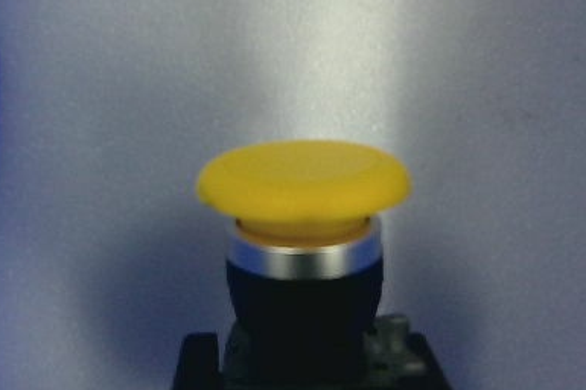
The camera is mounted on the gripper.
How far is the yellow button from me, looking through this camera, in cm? 13.6 cm
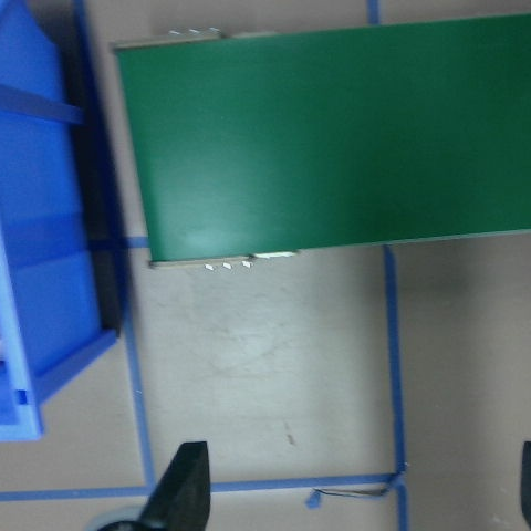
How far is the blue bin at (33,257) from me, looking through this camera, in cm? 36.0 cm
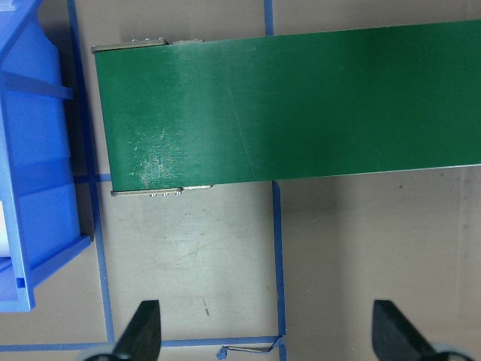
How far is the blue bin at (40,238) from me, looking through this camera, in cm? 37.4 cm
